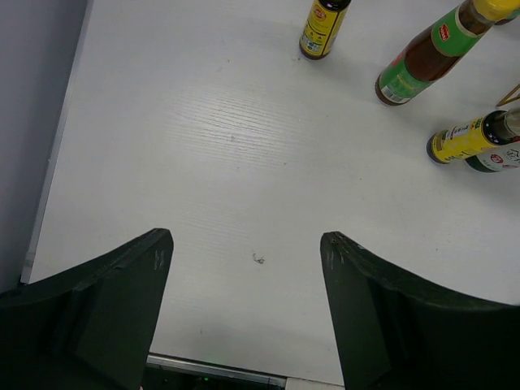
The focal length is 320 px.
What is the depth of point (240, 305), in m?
0.402
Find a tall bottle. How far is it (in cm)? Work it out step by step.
Location: (434, 52)
Edges: (429, 27), (459, 59)
Span in the image = √((459 - 429)² + (59 - 27)²) = 44 px
Real span ≈ 4.2 cm
Depth = focal length × real span / span in the image = 320 × 4.2 / 44 = 30.5 cm
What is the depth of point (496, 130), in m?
0.310
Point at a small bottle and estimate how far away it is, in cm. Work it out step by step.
Location: (327, 26)
Edges: (307, 20), (337, 32)
Span in the image = √((337 - 307)² + (32 - 20)²) = 32 px
Real span ≈ 3.6 cm
Depth = focal length × real span / span in the image = 320 × 3.6 / 32 = 36.0 cm
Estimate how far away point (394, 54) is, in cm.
43.0
